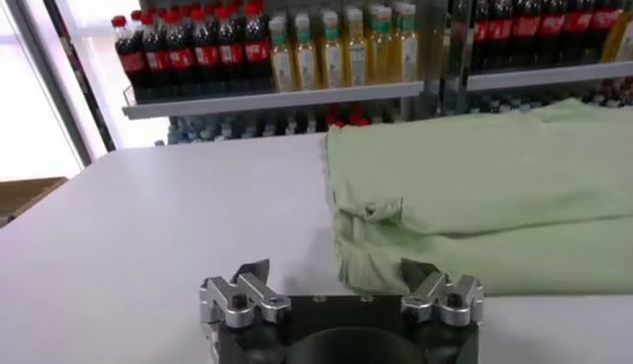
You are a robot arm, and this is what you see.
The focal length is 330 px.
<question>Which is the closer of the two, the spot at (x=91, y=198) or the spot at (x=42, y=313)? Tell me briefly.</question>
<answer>The spot at (x=42, y=313).</answer>
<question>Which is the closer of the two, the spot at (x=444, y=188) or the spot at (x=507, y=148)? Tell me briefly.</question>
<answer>The spot at (x=444, y=188).</answer>
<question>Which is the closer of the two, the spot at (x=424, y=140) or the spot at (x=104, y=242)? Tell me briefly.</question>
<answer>The spot at (x=104, y=242).</answer>
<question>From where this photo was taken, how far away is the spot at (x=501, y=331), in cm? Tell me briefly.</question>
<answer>I'd say 19.1 cm.</answer>
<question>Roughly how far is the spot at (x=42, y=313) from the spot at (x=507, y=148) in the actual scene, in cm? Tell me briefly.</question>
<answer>Around 47.4 cm.</answer>
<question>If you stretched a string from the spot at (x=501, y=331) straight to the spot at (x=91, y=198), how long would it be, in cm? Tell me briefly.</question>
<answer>I get 40.9 cm.</answer>
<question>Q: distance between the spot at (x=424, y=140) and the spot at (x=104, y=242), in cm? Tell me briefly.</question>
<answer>Straight line: 37.3 cm.</answer>
